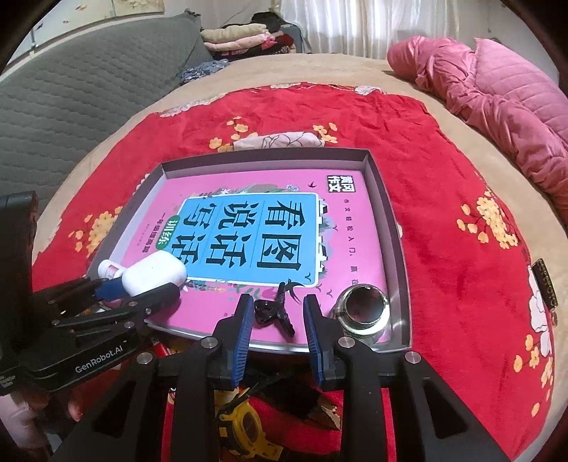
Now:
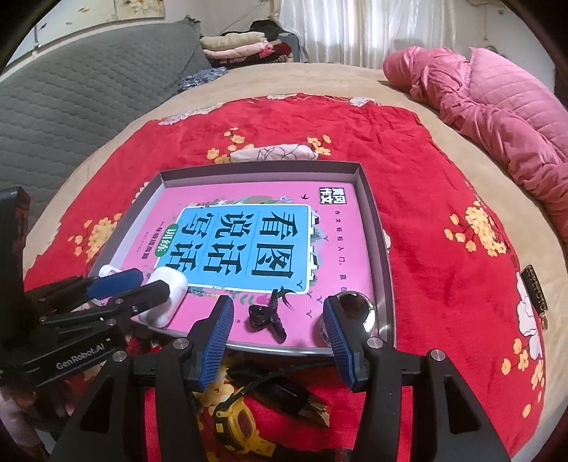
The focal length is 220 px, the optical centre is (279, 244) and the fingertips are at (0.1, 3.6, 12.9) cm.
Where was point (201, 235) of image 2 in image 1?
[203, 226]
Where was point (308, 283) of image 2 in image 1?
[317, 276]
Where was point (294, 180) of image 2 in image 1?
[300, 168]
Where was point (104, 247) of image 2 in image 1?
[104, 241]
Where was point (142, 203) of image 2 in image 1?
[143, 195]
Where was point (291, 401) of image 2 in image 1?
[298, 402]
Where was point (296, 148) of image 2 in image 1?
[302, 136]
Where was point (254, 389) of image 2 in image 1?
[261, 390]
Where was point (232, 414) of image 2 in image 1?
[237, 417]
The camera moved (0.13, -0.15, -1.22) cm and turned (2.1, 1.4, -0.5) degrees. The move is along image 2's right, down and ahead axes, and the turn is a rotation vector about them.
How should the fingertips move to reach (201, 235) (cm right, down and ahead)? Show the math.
Same point in image 1: (203, 226)
Lens distortion: small
Corrected for the turn = (203, 226) rotated by (-2.1, -1.4, 0.5) degrees = (197, 233)
Disparity in x = 197 - 201 = -4 px, too small to triangulate
Estimated depth ~ 24.1 cm
Right of the camera ~ -9.0 cm
Down from the camera ~ -0.9 cm
Offset = (right, down, depth) - fingertips = (-9.0, -0.9, 24.1) - (0.1, 3.6, 12.9) = (-9.1, -4.5, 11.2) cm
Would closing now pinch that exact spot? no
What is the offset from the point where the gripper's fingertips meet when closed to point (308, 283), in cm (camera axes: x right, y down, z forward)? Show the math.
Same point in image 1: (317, 276)
Lens distortion: small
Corrected for the turn = (317, 276) rotated by (-2.1, -1.4, 0.5) degrees = (311, 284)
Disparity in x = 311 - 308 = 3 px, too small to triangulate
Estimated depth ~ 19.2 cm
Right of the camera = (x - centre x) * depth / focal length = (308 - 279) * 19.2 / 220 = 2.5 cm
Down from the camera = (y - centre y) * depth / focal length = (283 - 244) * 19.2 / 220 = 3.4 cm
Offset = (right, down, depth) - fingertips = (2.5, 3.4, 19.2) - (0.1, 3.6, 12.9) = (2.4, -0.2, 6.3) cm
Would closing now pinch that exact spot? no
